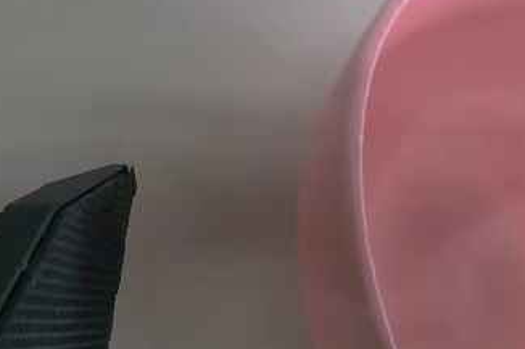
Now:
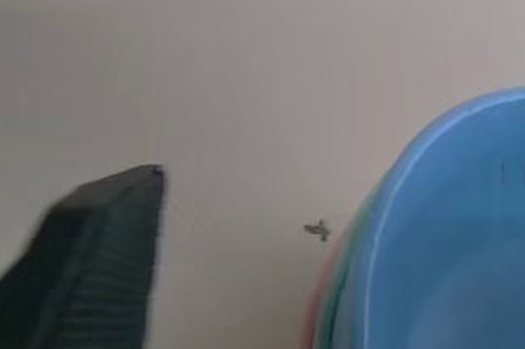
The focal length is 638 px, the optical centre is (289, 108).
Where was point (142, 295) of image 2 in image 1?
on the gripper
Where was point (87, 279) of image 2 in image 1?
on the gripper
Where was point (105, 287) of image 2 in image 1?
on the gripper
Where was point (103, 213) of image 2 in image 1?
on the gripper
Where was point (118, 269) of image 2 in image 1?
on the gripper
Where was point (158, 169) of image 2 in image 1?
on the gripper
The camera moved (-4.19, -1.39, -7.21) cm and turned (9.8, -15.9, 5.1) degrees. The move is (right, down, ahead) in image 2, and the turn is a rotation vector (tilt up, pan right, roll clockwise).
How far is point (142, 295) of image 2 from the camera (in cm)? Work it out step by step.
Match in image 1: it moves with the camera, so can't triangulate
Depth ≈ 8.6 cm
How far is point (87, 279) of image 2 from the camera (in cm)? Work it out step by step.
Match in image 1: it moves with the camera, so can't triangulate
Depth ≈ 6.8 cm
